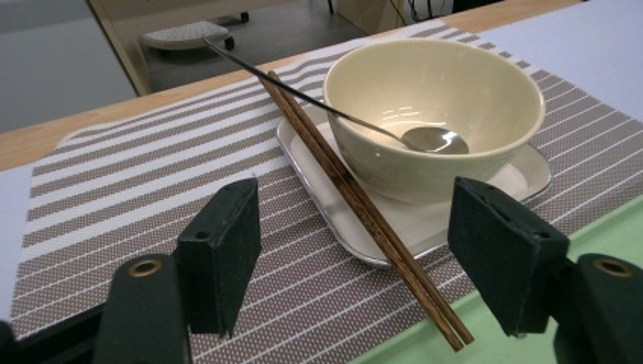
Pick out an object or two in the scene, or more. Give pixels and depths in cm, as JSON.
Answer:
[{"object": "square cream plate", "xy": [530, 172], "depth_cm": 21.8}, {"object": "cream bowl", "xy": [432, 97], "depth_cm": 23.7}, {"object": "metal spoon", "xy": [432, 138], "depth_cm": 23.0}]

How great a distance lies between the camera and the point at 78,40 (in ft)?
3.35

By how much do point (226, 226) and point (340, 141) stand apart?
0.12 metres

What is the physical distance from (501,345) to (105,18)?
131.9cm

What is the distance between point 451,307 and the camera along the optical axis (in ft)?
0.52

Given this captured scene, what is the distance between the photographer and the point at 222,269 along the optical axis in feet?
0.25

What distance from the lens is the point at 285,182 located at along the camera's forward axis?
23.3 centimetres

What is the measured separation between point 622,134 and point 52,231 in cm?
41.7

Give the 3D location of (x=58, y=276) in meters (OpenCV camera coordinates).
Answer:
(-0.154, 0.055, 0.191)

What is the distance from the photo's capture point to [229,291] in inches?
3.13

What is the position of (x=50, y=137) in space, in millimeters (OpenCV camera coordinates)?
(-262, -43, 314)

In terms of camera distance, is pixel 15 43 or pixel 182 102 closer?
pixel 182 102

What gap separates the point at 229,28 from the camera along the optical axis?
1826 millimetres

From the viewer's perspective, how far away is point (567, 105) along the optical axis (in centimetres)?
28.1

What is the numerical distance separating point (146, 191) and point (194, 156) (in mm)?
43

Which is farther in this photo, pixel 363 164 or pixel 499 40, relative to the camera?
pixel 499 40

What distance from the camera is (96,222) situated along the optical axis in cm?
21.7

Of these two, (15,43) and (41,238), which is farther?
(15,43)
